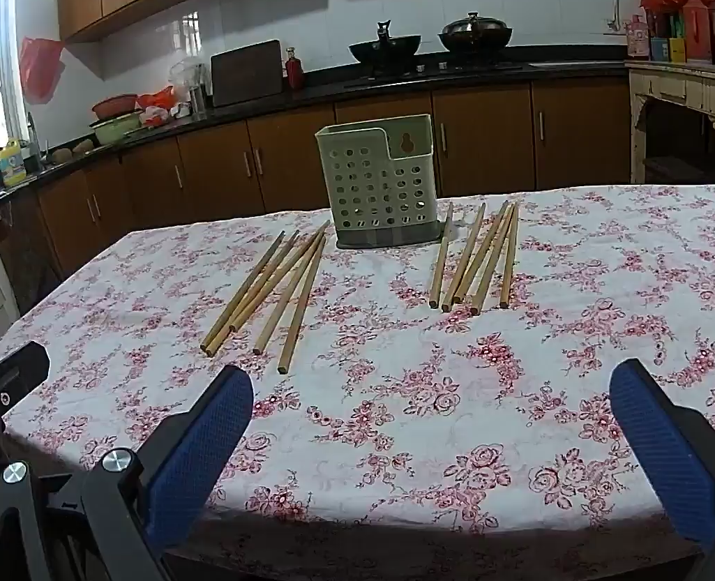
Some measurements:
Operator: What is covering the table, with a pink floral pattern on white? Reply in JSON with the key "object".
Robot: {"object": "tablecloth"}
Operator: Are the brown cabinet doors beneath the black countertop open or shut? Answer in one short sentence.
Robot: The brown cabinet doors are shut.
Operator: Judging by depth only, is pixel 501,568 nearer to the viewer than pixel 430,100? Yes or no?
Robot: Yes
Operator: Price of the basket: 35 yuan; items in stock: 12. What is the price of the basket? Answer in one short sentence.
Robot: The basket costs 35 yuan.
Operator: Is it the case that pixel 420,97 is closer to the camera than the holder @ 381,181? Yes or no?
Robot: No
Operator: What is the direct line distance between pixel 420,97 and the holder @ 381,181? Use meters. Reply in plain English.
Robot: Roughly 1.188 m in a straight line.
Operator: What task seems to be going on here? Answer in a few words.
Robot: Putting chopsticks into a holder
